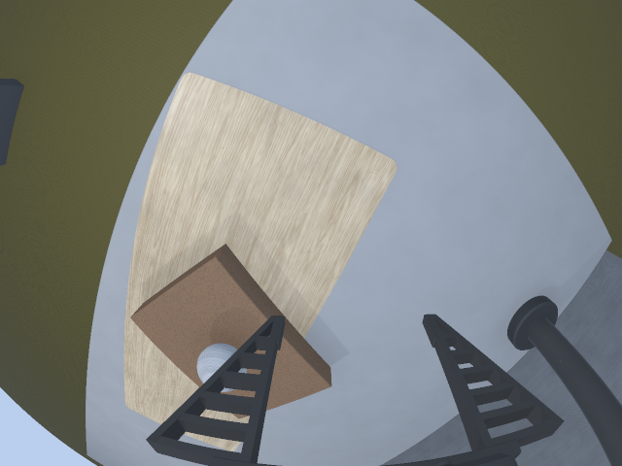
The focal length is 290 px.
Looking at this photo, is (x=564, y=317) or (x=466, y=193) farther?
(x=564, y=317)

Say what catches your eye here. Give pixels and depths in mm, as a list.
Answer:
- box [230, 319]: 298 mm
- ball [215, 361]: 266 mm

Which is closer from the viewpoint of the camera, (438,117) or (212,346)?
(438,117)

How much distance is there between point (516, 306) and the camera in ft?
1.088

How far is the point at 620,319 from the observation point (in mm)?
272

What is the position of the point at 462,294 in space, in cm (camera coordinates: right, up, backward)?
(18.9, -7.8, -32.5)

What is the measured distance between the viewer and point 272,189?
11.35 inches

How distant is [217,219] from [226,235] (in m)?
0.020

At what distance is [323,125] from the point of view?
266 millimetres

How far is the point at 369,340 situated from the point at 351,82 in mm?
301

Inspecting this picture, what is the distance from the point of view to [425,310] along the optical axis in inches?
13.10

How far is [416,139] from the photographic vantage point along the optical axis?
26.8 centimetres

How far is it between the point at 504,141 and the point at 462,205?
0.091 meters

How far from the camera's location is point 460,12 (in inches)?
30.76

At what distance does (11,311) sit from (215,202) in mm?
2634

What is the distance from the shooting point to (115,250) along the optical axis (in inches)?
12.55

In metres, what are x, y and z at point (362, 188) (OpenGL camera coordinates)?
(0.051, 0.044, -0.285)

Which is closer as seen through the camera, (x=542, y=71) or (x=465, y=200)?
(x=465, y=200)
